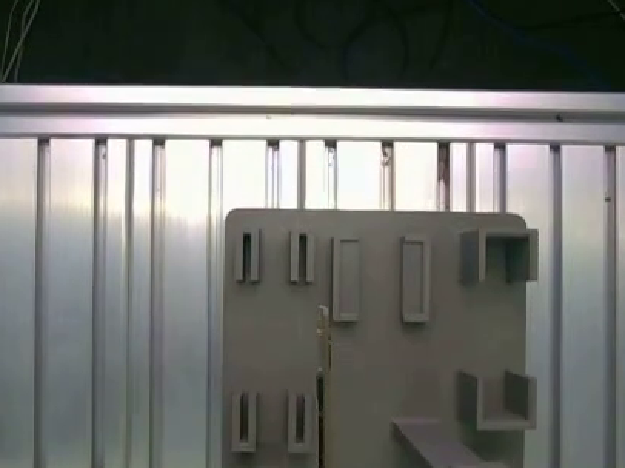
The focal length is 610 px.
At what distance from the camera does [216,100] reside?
0.429 m

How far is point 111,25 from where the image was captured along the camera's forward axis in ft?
4.174

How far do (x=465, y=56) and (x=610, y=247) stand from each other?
966 mm

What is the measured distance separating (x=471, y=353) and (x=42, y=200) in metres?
0.316

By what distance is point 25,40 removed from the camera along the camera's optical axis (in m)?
1.258

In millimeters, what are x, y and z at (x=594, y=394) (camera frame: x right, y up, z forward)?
(199, -114, 429)

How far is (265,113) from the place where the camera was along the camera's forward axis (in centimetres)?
43.7

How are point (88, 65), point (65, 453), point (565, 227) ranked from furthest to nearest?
point (88, 65), point (565, 227), point (65, 453)

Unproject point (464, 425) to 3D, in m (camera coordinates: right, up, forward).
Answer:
(0.104, -0.131, 0.413)

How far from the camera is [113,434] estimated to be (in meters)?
0.405

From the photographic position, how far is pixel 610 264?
43.8 cm

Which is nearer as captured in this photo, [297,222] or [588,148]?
[297,222]

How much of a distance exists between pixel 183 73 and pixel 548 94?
0.964m

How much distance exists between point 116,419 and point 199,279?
112mm

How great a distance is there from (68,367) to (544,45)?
1.237m

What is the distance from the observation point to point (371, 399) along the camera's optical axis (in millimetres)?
411

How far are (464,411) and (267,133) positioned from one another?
9.15 inches

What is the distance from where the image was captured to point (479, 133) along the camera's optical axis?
0.439 m

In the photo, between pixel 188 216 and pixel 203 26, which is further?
pixel 203 26

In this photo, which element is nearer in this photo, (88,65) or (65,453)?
(65,453)

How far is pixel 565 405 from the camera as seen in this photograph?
42.6cm

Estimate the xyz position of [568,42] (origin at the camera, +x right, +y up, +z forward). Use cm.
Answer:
(54.3, 40.5, 133.8)

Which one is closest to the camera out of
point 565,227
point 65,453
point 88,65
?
point 65,453
